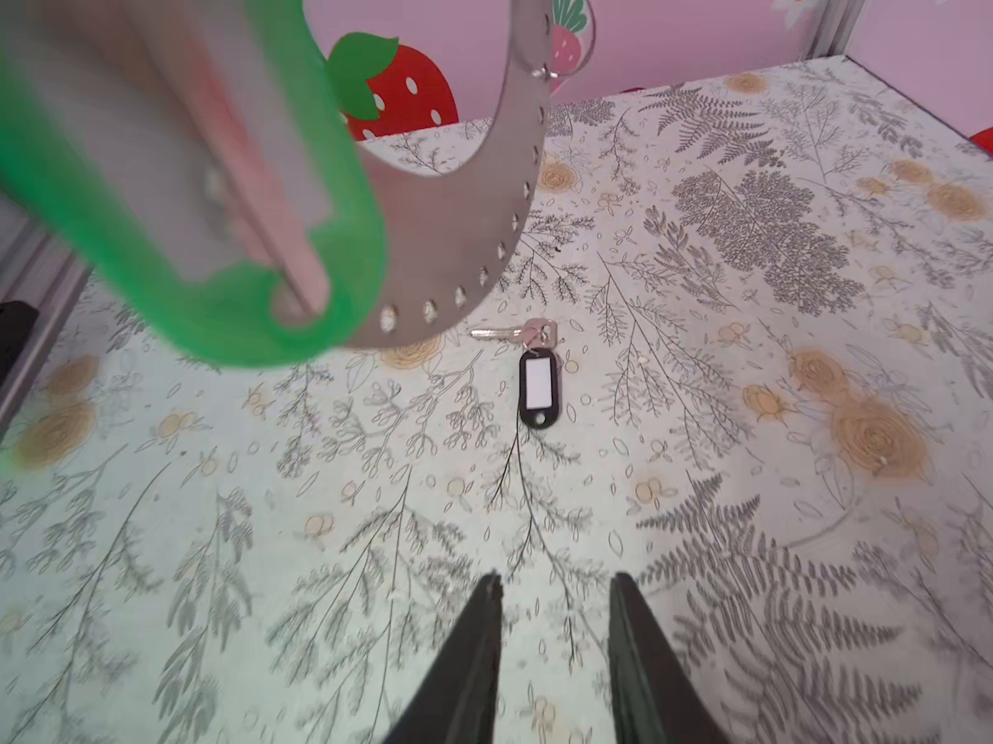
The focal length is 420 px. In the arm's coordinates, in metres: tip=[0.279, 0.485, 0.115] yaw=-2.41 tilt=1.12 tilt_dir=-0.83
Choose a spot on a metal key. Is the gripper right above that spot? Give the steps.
Metal key: at (534, 334)
Spot straight below the gripper: (554, 646)
Error right in the picture ≈ -0.011 m
Error up in the picture ≈ 0.154 m
Picture right, in the arm's axes = (cos(yaw), sin(yaw)) = (cos(-2.41), sin(-2.41)) = (-0.744, -0.668)
Picture up, in the arm's axes = (-sin(yaw), cos(yaw)) = (0.668, -0.744)
Move = error right * picture right + error up * picture up = -0.011 * (-0.744, -0.668) + 0.154 * (0.668, -0.744) = (0.111, -0.107) m
Target = tip + move = (0.279, 0.485) + (0.111, -0.107) = (0.390, 0.378) m
Distance to move = sqrt(0.111^2 + (-0.107)^2) = 0.154 m
Lined up (within 0.02 m)? 0.154 >= 0.02, so no
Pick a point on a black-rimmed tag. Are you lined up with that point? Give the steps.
Black-rimmed tag: at (539, 407)
Spot straight below the gripper: (554, 646)
Error right in the picture ≈ -0.008 m
Error up in the picture ≈ 0.105 m
Picture right, in the arm's axes = (cos(yaw), sin(yaw)) = (cos(-2.41), sin(-2.41)) = (-0.744, -0.668)
Picture up, in the arm's axes = (-sin(yaw), cos(yaw)) = (0.668, -0.744)
Move = error right * picture right + error up * picture up = -0.008 * (-0.744, -0.668) + 0.105 * (0.668, -0.744) = (0.076, -0.073) m
Target = tip + move = (0.279, 0.485) + (0.076, -0.073) = (0.355, 0.412) m
Distance to move = sqrt(0.076^2 + (-0.073)^2) = 0.105 m
Lined up (within 0.02 m)? 0.105 >= 0.02, so no
